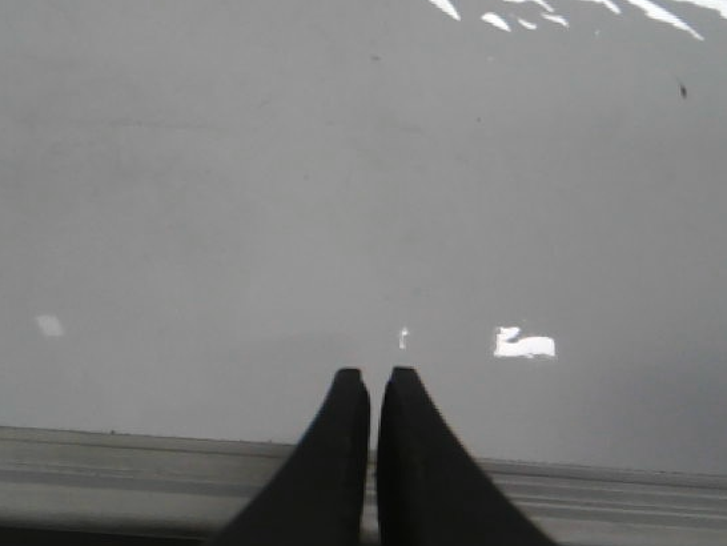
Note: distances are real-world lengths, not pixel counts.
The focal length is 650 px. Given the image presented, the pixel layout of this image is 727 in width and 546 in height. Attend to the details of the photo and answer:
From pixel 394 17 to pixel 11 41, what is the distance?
0.313 ft

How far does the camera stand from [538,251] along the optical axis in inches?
6.59

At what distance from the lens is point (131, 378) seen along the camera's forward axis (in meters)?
0.162

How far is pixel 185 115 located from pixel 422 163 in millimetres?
61

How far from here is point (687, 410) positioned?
0.166 metres

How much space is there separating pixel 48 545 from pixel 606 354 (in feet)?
0.462

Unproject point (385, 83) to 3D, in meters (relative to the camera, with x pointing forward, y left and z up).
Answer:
(0.167, -0.006, 0.049)

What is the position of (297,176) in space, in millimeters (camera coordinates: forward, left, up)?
(167, 17, 25)

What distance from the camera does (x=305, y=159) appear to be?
167 millimetres

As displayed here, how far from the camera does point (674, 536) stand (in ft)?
0.534

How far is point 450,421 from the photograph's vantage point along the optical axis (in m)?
0.164

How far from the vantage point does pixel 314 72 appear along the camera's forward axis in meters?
0.166

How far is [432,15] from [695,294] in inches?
3.88

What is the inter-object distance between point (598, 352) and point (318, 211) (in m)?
0.079

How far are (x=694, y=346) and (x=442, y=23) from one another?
0.104 m

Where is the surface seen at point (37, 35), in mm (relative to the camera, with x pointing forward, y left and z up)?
(163, 81, 59)

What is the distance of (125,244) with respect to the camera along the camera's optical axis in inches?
6.50

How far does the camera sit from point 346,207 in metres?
0.167
